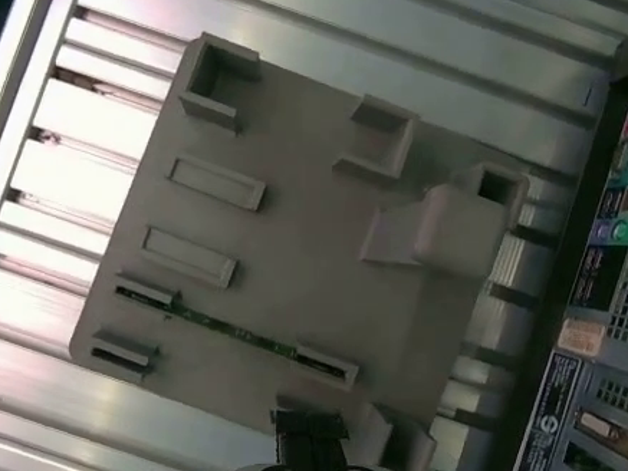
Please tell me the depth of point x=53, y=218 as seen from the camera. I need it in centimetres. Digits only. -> 33.1
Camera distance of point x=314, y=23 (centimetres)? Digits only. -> 34.9
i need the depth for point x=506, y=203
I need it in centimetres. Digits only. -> 32.2
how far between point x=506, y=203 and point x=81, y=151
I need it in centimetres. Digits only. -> 25.0
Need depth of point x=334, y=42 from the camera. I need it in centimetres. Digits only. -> 34.8
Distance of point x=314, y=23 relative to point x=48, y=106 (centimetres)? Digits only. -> 17.0
